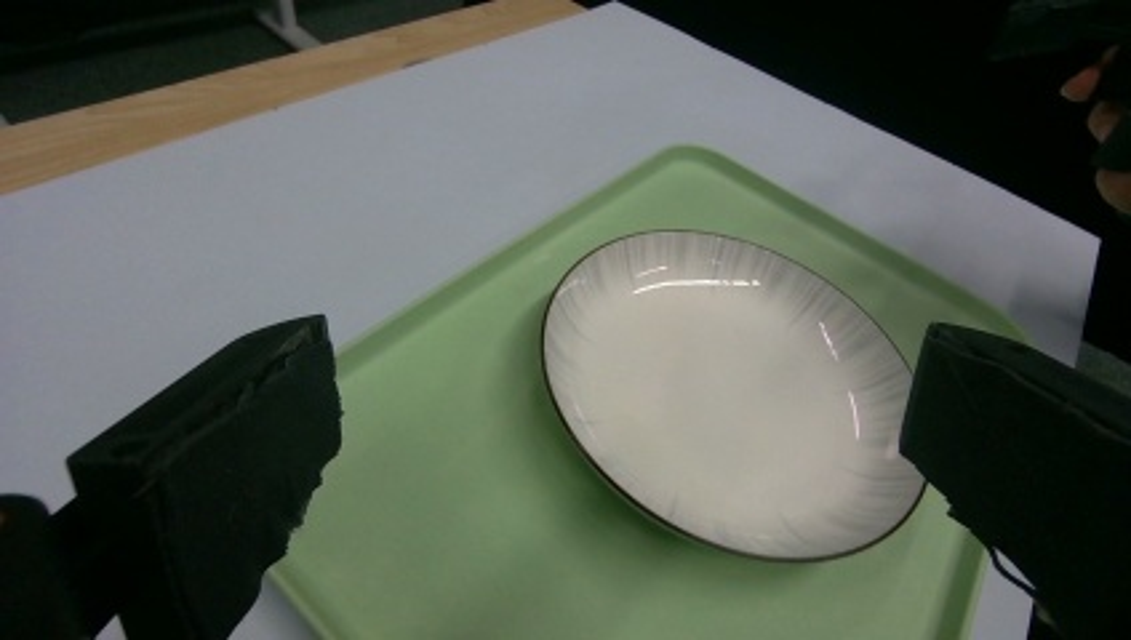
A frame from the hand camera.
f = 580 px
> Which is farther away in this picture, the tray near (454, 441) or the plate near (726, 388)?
plate
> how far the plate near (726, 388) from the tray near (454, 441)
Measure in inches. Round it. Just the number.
5
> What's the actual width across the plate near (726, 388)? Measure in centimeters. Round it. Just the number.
18
